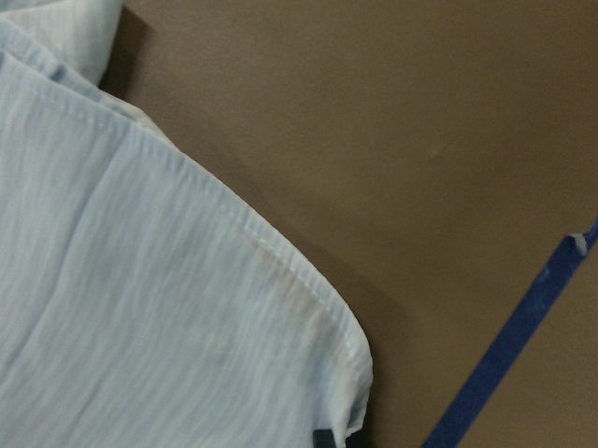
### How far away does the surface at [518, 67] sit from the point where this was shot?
roughly 157 mm

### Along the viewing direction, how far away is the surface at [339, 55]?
roughly 162 mm

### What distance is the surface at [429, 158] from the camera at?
roughly 158 mm

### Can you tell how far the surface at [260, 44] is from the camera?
roughly 164 mm

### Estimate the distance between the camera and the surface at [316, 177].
roughly 160 mm

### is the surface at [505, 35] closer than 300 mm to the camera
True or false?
true

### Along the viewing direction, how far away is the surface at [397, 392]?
roughly 155 mm

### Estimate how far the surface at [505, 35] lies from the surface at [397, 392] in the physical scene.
roughly 136 mm

